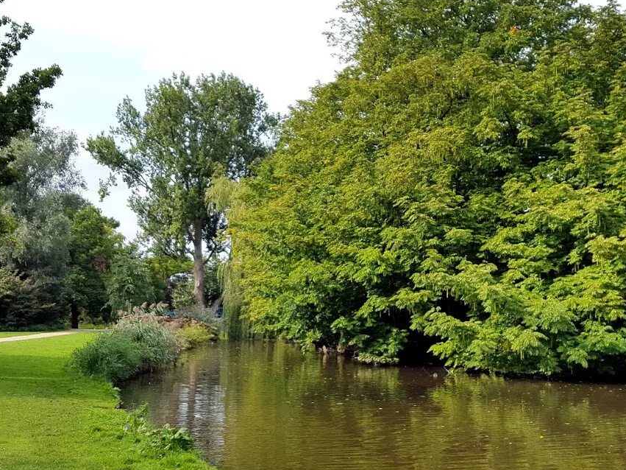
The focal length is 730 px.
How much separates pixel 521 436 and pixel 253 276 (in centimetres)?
2374

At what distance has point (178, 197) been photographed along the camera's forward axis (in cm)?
5500

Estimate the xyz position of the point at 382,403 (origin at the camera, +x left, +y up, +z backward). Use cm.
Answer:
(-174, -414, -1781)

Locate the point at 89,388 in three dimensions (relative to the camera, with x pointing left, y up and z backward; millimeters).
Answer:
(5038, -3471, -16789)

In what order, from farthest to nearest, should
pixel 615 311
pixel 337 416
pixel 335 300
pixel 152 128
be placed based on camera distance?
1. pixel 152 128
2. pixel 335 300
3. pixel 615 311
4. pixel 337 416

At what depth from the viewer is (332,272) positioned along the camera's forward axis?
93.4 ft

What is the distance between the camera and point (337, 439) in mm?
13086

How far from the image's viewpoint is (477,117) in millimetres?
25540

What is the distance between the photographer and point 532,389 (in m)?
20.7

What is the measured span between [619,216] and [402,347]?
32.4ft

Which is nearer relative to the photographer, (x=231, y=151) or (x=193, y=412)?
(x=193, y=412)

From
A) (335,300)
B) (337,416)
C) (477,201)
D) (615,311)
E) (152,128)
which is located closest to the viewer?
(337,416)

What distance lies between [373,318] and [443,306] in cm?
315

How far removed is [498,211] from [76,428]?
16.8 m

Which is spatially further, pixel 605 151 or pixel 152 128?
pixel 152 128

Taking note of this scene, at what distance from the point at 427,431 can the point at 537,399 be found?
5.88 m

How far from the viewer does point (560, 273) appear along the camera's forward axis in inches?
909

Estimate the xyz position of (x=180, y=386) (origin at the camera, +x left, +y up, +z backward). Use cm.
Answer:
(371, -426, -2076)

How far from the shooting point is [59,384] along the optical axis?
16.9 m

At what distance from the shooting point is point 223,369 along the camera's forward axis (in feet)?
85.3

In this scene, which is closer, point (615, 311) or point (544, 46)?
point (615, 311)

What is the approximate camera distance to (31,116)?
65.4 ft

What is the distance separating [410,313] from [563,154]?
854 centimetres
